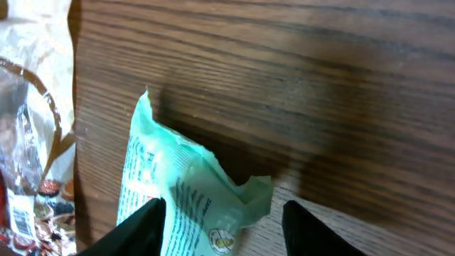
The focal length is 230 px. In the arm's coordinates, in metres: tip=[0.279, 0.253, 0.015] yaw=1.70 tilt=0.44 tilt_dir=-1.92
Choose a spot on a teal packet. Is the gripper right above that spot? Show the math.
Teal packet: at (174, 173)
Spot straight below the gripper: (225, 211)
Error right in the image ~ -0.019 m
Error up in the image ~ 0.017 m
Image right, in the arm's axes = (cos(yaw), sin(yaw)) = (cos(1.70), sin(1.70)) = (-0.129, 0.992)
Image up, in the arm's axes = (-sin(yaw), cos(yaw)) = (-0.992, -0.129)
Move = error right * image right + error up * image up = -0.019 * (-0.129, 0.992) + 0.017 * (-0.992, -0.129) = (-0.014, -0.021) m
Target = tip + move = (0.279, 0.253) + (-0.014, -0.021) = (0.265, 0.232) m
Distance to move = sqrt((-0.014)**2 + (-0.021)**2) = 0.025 m
Lined up (within 0.02 m)? 0.025 >= 0.02, so no
